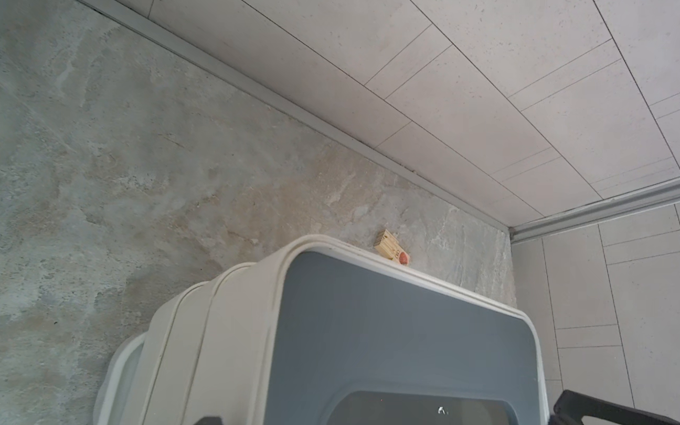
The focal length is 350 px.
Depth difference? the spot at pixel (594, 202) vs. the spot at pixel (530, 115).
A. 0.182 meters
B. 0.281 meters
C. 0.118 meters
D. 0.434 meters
A. 0.182 meters
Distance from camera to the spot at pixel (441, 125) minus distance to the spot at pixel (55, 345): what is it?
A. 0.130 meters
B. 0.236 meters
B. 0.236 meters
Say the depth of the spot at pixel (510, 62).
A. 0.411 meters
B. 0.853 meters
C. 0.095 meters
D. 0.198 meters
A. 0.411 meters
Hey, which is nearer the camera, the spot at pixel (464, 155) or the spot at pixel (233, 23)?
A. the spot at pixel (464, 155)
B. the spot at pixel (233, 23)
B. the spot at pixel (233, 23)
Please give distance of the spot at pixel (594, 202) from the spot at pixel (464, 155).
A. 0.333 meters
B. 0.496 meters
A. 0.333 meters
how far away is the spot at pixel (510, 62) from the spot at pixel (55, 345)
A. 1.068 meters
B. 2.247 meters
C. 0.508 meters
C. 0.508 meters
